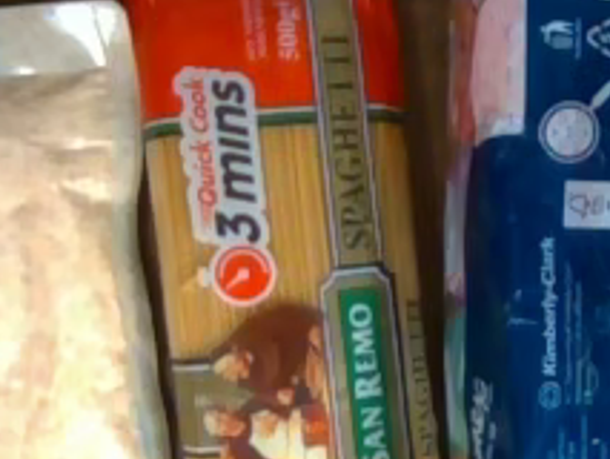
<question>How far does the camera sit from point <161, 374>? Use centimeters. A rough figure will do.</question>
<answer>The camera is 33 centimeters from point <161, 374>.</answer>
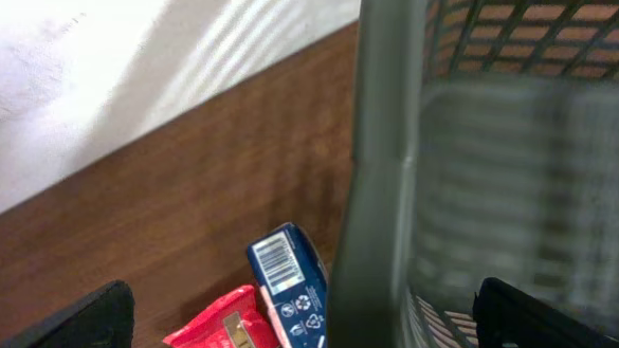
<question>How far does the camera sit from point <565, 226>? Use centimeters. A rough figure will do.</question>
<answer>The camera is 31 centimeters from point <565, 226>.</answer>
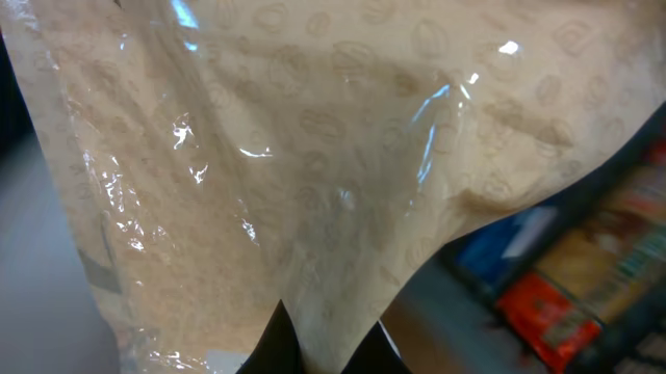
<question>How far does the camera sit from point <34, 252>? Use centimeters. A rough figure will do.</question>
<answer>The camera is 39 centimeters from point <34, 252>.</answer>
